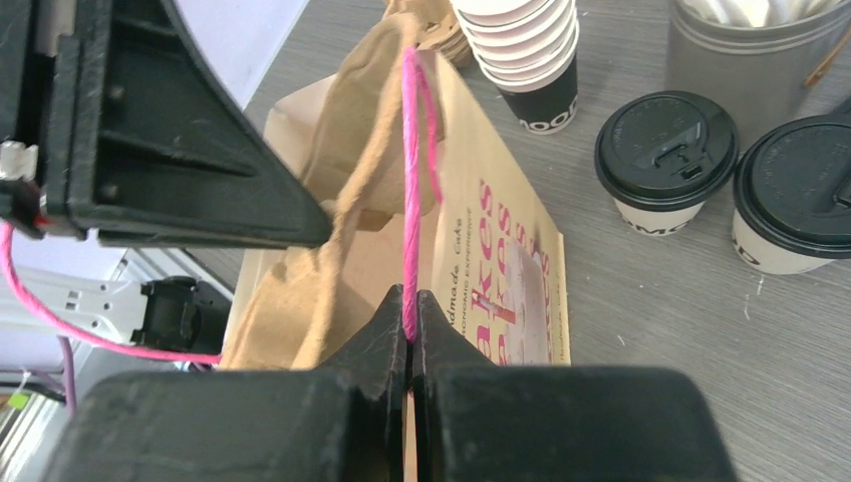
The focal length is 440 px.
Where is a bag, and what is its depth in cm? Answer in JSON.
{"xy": [338, 105], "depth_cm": 22.3}
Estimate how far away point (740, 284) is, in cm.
35.1
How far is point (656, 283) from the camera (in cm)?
37.7
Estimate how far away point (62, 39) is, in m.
0.12
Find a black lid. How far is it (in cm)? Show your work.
Position in the image: (665, 156)
Edges: (666, 91), (666, 211)
Size in the image = 211 - 91 = 120 px
True size ≈ 8.7 cm
Distance = focal length * true size / size in the image = 440 * 8.7 / 120 = 31.9 cm
